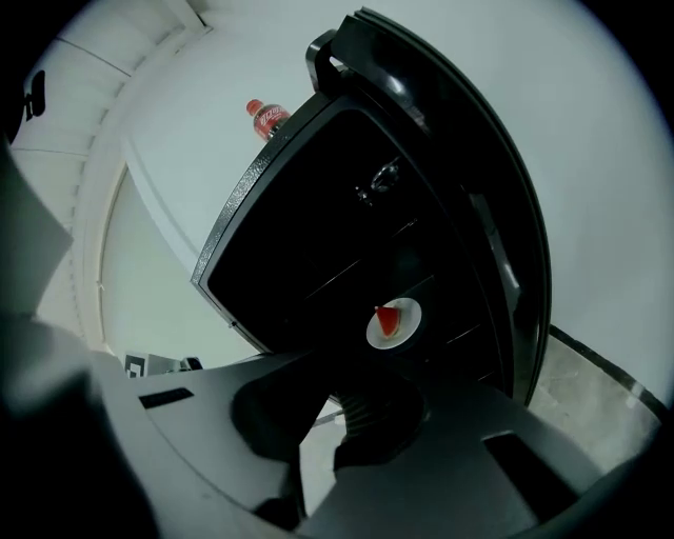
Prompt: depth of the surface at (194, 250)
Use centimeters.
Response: about 59.3 centimeters

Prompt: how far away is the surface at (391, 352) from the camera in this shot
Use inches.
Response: about 12.8 inches

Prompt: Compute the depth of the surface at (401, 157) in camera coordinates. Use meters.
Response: about 0.126 meters

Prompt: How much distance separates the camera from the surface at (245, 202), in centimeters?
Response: about 15.1 centimeters

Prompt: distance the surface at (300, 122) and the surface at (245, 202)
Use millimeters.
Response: about 98 millimeters

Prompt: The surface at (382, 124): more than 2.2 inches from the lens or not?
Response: yes

